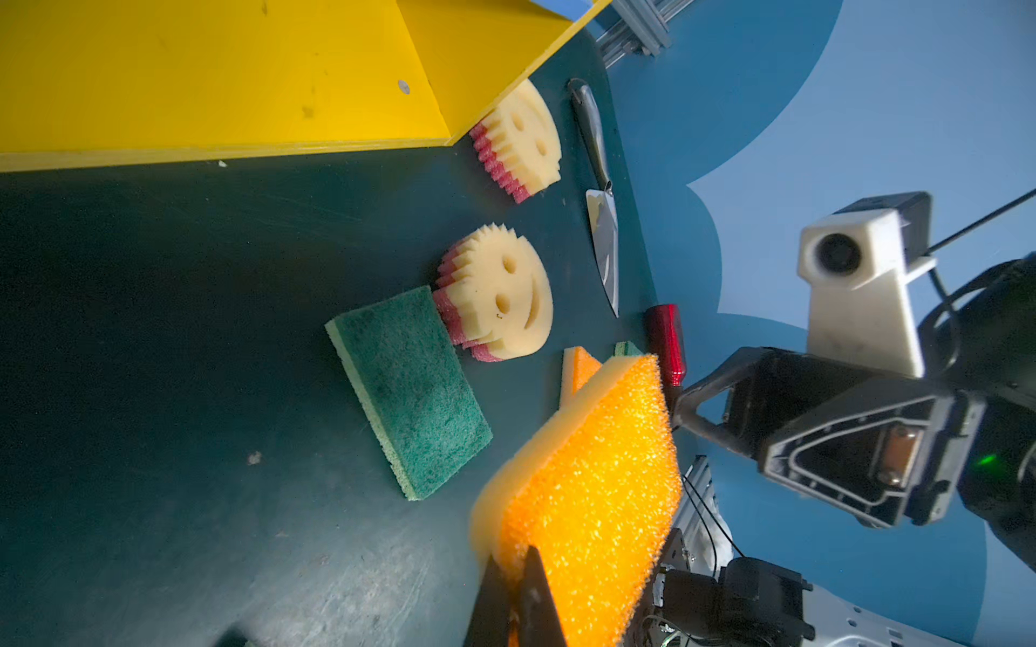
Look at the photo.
Q1. If you extend the line from the orange sponge located at (584, 495) through the green sponge located at (390, 338) beyond the green sponge located at (390, 338), does it keep heading right or left horizontally?
A1. left

Q2. Between the green sponge located at (390, 338) and the orange sponge located at (584, 495), which has the smaller pixel column number, counting from the image's left edge: the green sponge located at (390, 338) or the orange sponge located at (584, 495)?
A2. the green sponge

Q3. If I tell someone to run a cable straight from the camera to one object, which needs less cable, the orange sponge located at (584, 495) or the green sponge located at (390, 338)?
A3. the orange sponge

